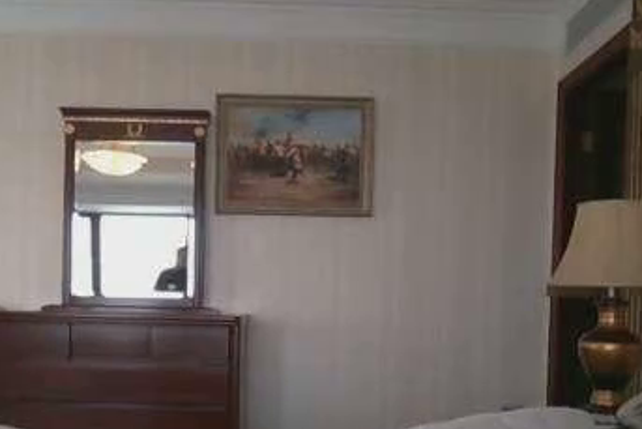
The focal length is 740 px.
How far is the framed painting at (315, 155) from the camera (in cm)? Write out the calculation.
Real span ≈ 78.4 cm
Edges: (218, 155), (373, 155)
Apparent span = 373 - 218 = 155 px
Distance = focal length × real span / apparent span = 740 × 78.4 / 155 = 374.3 cm
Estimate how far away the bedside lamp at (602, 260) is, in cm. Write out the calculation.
Real span ≈ 55.6 cm
Edges: (582, 205), (639, 360)
Apparent span = √((639 - 582)² + (360 - 205)²) = 165 px
Distance = focal length × real span / apparent span = 740 × 55.6 / 165 = 249.4 cm
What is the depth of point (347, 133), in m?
3.733
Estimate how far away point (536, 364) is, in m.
3.805
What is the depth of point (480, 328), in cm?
379.3
